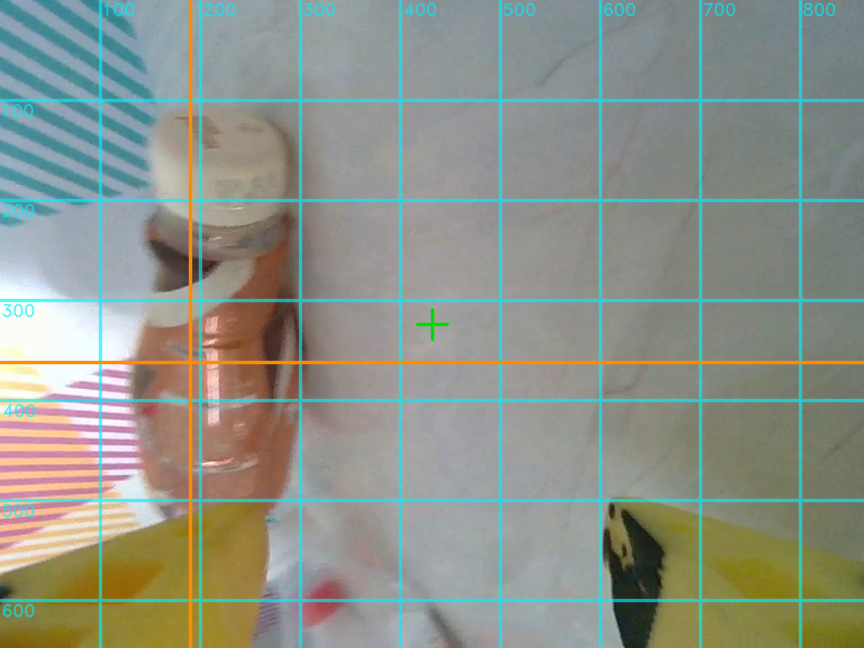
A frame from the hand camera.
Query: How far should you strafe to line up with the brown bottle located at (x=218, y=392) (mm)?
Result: 65 millimeters left
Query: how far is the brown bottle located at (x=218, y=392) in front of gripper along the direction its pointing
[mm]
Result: 68 millimeters
